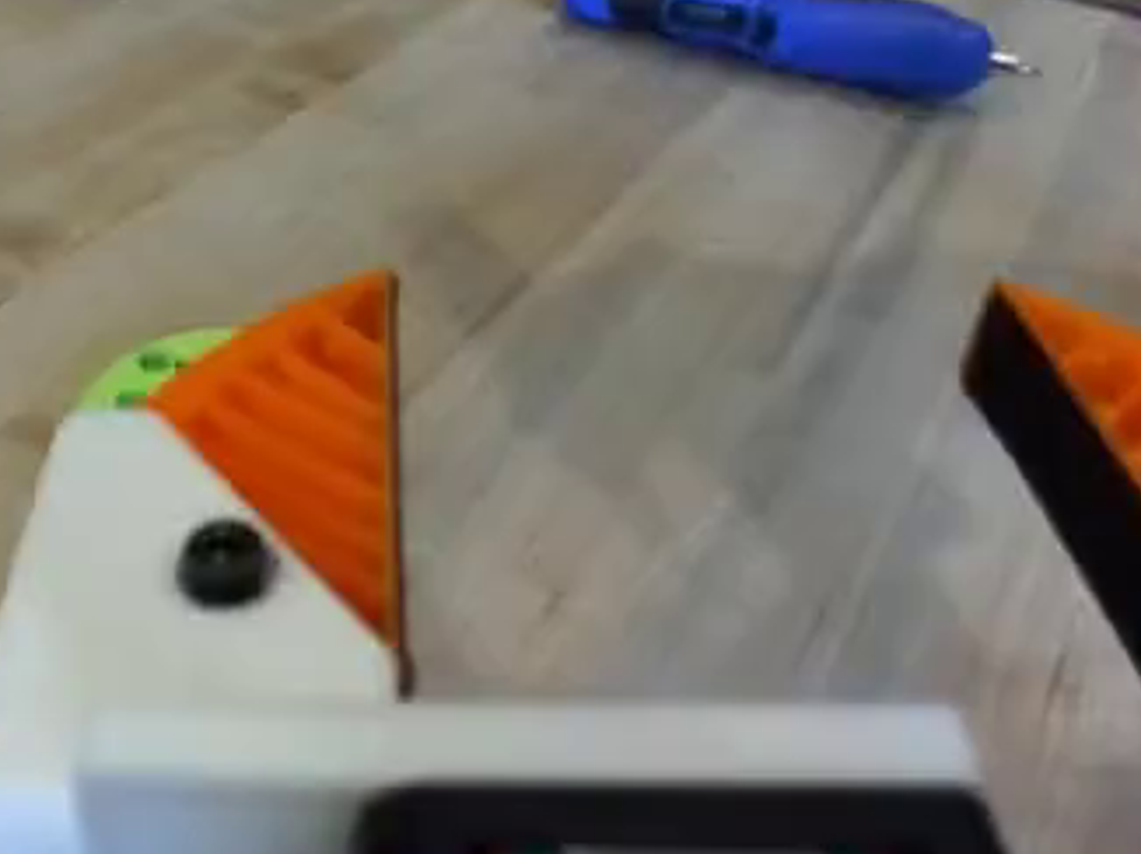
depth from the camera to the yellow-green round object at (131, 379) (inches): 15.0
